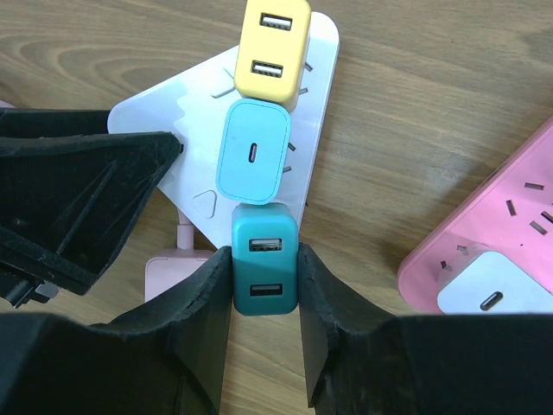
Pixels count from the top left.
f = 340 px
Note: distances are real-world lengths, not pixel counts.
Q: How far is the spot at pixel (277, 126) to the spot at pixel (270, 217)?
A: Around 3.8cm.
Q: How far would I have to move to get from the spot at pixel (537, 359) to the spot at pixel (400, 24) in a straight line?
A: The distance is about 20.5cm.
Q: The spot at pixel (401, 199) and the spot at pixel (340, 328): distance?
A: About 15.2cm, straight-line.
